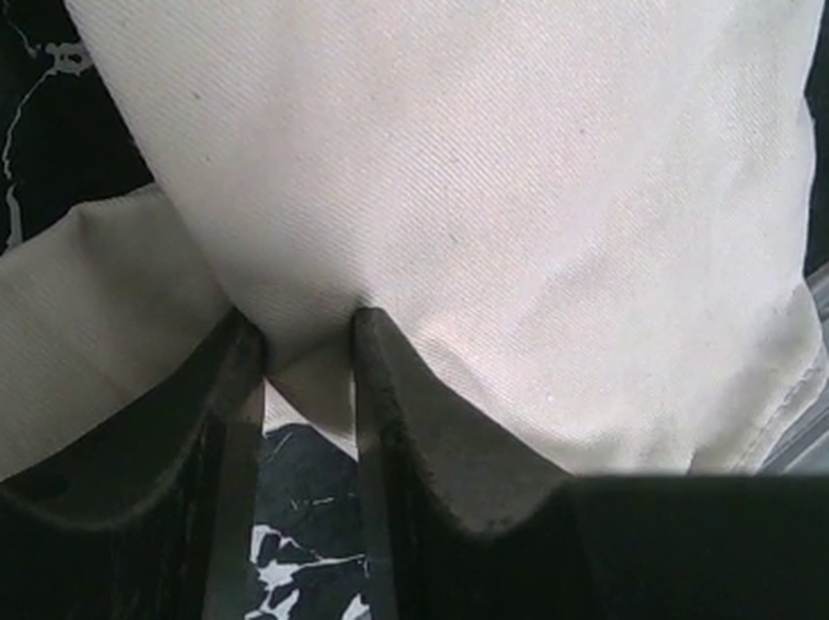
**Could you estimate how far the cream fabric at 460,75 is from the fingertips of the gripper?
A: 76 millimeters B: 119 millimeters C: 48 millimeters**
C

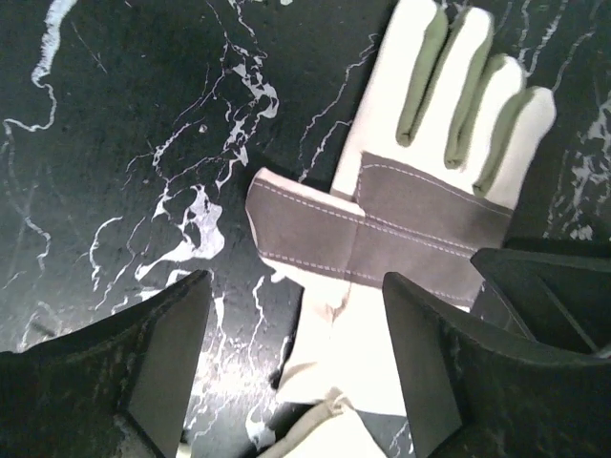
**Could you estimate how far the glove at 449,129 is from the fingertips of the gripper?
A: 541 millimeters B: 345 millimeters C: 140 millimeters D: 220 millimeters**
C

